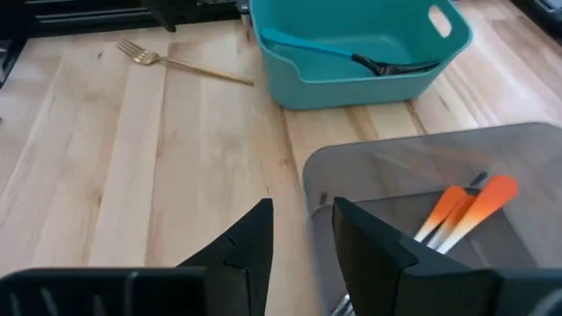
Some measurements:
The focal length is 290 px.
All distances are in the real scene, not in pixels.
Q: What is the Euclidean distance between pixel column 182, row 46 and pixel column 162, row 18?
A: 16.5 centimeters
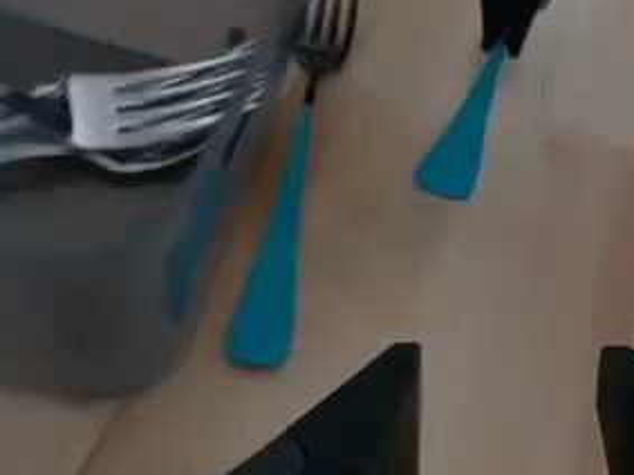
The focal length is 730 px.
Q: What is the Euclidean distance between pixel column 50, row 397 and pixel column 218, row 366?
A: 4.1 centimeters
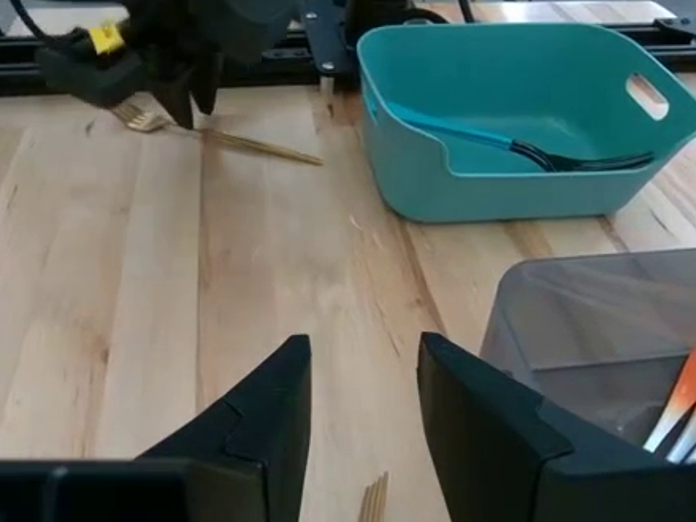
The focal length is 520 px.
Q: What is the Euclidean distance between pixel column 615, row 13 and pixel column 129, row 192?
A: 58.7 centimeters
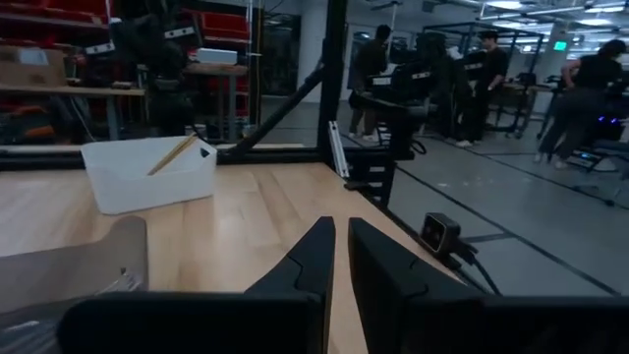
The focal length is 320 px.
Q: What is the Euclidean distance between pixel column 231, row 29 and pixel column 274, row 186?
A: 377.1 centimeters
